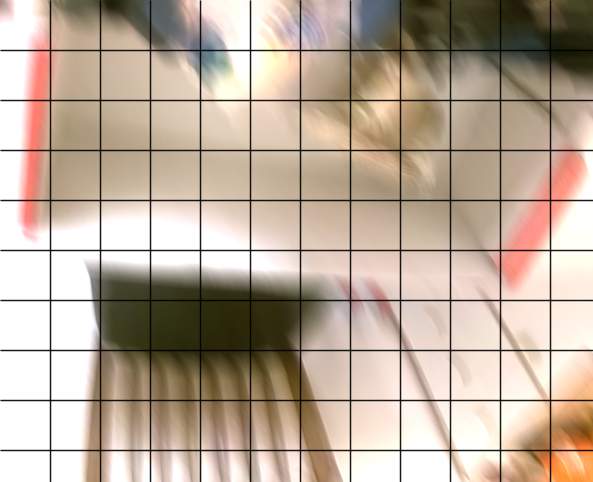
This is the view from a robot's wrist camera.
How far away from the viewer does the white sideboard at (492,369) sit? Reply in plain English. Approximately 0.859 meters.
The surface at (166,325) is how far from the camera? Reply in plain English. 0.857 meters from the camera.
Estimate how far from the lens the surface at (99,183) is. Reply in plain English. Approximately 0.235 meters.
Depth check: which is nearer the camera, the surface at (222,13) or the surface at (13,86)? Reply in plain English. The surface at (222,13) sits closer.
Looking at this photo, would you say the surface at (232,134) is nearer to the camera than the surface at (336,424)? Yes
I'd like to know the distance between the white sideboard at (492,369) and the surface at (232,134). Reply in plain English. roughly 0.756 meters
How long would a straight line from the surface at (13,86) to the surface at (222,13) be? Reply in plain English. About 0.153 meters, straight-line.
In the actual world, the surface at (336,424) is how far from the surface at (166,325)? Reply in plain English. About 0.387 meters apart.
